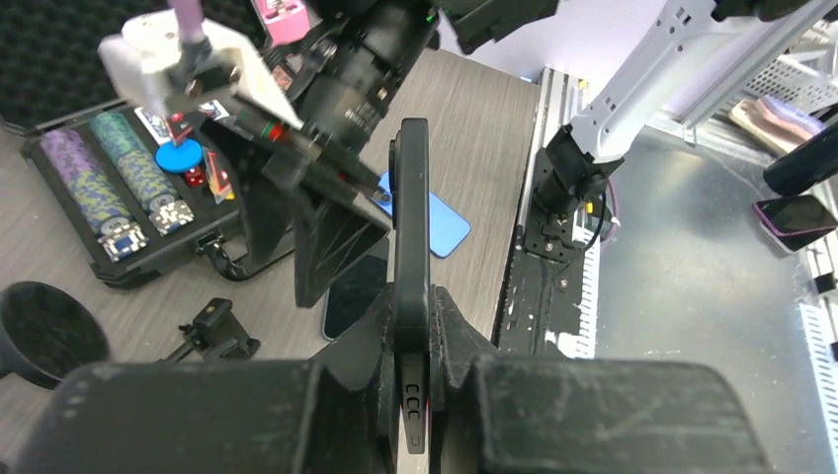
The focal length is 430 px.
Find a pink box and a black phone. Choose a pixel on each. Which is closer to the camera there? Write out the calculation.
Pink box: pixel (284, 20), depth ≈ 64.2 cm
Black phone: pixel (356, 288), depth ≈ 52.5 cm
Comparison: 52.5 < 64.2
Closer to the camera: black phone
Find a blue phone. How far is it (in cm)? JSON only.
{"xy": [449, 229], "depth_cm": 59.3}
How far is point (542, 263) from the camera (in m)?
0.603
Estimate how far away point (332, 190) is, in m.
0.240
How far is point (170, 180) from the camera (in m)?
0.490
